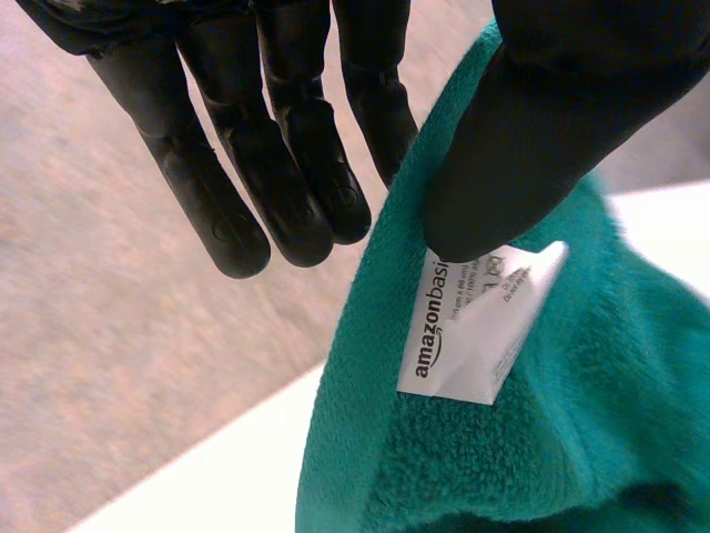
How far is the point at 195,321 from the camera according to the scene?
2.220 feet

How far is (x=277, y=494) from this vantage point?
45.3 cm

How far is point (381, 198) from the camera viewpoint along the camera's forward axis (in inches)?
30.83

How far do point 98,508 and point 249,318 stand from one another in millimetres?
347

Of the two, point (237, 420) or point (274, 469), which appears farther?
point (237, 420)

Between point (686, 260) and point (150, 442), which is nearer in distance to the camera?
point (686, 260)

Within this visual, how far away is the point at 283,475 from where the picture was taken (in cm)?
48.1

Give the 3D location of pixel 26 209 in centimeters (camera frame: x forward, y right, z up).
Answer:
(59.7, -45.7, 8.4)

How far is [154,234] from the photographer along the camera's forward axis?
0.655m

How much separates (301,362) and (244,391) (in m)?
0.102

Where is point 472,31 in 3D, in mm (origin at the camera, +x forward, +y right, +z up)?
(841, 226, 464)

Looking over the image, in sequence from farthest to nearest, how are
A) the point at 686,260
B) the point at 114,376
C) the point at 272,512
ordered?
the point at 114,376, the point at 686,260, the point at 272,512

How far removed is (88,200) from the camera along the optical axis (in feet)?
2.045

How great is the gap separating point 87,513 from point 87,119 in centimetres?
57.2

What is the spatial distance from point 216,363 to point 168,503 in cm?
20.4

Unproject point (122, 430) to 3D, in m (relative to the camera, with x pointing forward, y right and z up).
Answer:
(0.643, -0.347, -0.238)

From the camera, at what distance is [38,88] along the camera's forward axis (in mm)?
599

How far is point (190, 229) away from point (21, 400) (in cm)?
32.9

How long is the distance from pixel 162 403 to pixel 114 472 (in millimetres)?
116

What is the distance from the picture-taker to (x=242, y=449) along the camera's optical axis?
1.940 feet

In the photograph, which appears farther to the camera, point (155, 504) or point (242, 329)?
point (242, 329)

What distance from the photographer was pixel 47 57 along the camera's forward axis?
0.602 meters

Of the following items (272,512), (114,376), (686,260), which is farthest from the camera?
(114,376)
